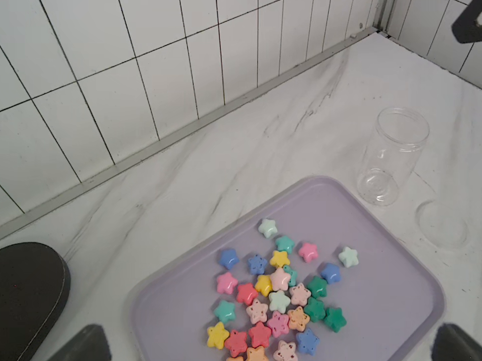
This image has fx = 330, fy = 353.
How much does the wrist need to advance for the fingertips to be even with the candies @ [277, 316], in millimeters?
Approx. 175 millimeters.

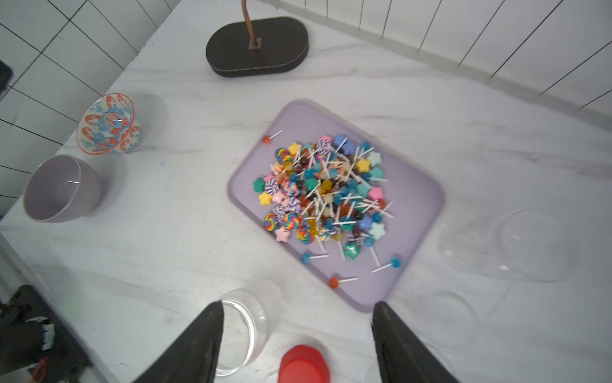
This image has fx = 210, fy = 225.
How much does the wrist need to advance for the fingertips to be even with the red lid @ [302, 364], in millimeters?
Approx. 93 millimeters.

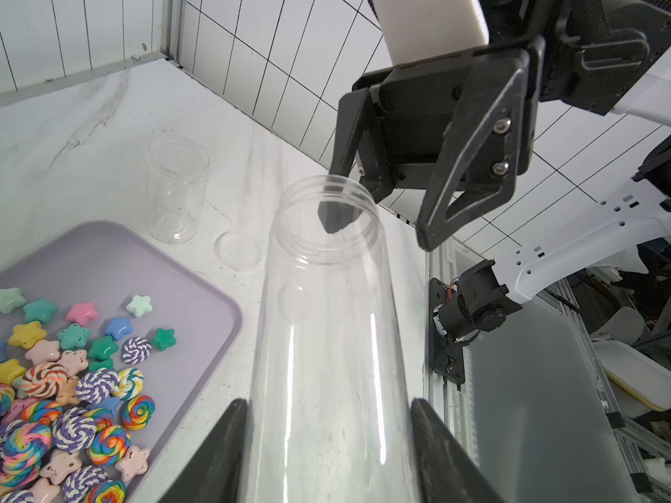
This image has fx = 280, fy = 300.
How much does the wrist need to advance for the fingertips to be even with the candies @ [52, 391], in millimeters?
Approx. 97 millimeters.

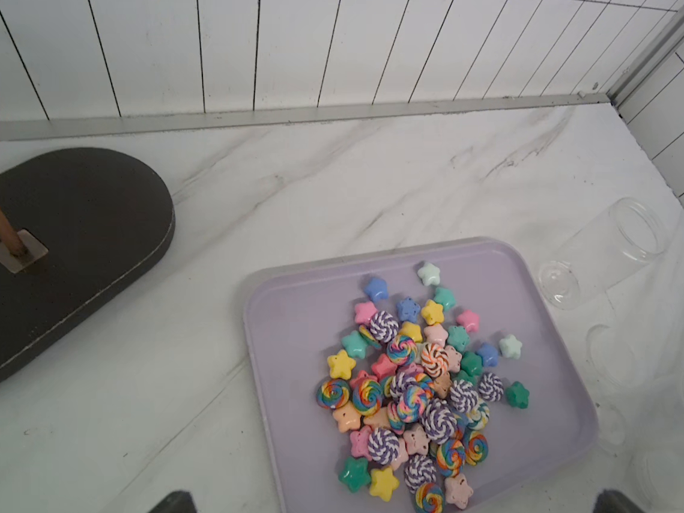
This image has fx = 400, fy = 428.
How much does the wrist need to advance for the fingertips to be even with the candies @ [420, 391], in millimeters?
Approx. 189 millimeters.

